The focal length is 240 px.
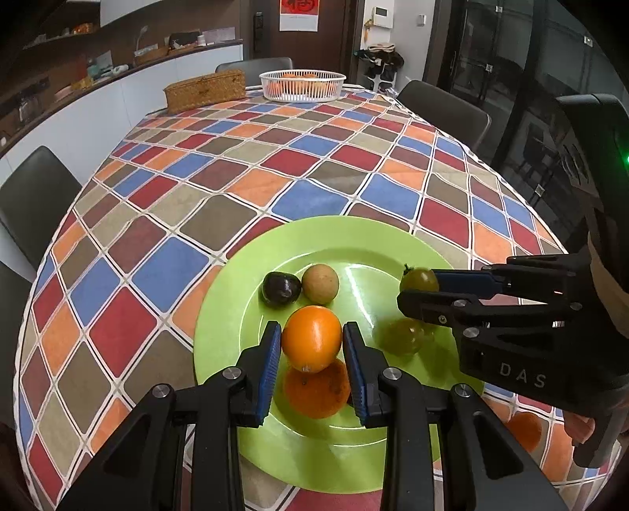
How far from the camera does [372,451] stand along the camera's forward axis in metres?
0.113

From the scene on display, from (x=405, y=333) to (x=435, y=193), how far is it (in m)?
0.242

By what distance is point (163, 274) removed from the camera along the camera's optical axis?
0.200 m

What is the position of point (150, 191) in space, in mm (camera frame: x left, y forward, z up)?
(236, 284, 111)

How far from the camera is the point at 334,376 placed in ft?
0.391

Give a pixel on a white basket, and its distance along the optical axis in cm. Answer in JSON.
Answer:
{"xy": [301, 84], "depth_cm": 53.6}

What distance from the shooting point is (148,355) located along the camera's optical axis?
153 millimetres

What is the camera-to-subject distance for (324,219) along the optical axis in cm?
22.1

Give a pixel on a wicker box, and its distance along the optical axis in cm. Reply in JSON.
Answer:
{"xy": [205, 90], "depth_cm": 53.1}

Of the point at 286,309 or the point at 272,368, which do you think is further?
the point at 286,309

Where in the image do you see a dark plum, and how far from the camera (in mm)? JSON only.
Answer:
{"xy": [281, 290], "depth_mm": 168}

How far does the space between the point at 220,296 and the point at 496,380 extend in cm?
17.3

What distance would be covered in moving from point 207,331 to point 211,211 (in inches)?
6.11

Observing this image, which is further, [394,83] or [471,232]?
[394,83]

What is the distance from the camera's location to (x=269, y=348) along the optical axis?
0.098 metres

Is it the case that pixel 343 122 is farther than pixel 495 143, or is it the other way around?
pixel 495 143

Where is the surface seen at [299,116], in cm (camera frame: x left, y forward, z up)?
(2.8, 46.7, 33.8)

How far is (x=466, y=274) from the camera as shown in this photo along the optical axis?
0.133m

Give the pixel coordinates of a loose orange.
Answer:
(525, 430)

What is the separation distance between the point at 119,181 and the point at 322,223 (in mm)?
386

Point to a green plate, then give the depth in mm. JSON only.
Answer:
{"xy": [235, 314], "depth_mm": 165}

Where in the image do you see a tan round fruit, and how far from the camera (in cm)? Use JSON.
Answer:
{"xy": [320, 283], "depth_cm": 17.2}

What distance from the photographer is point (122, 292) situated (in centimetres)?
18.5
